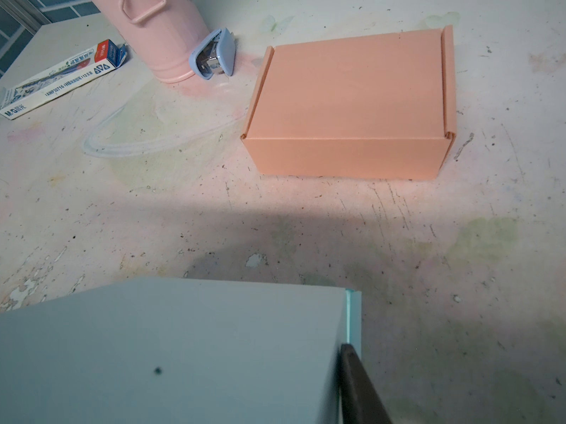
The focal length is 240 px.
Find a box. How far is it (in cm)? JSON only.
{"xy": [352, 108], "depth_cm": 17.5}
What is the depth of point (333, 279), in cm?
17.5
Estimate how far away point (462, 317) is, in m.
0.15
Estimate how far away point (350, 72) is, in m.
0.19
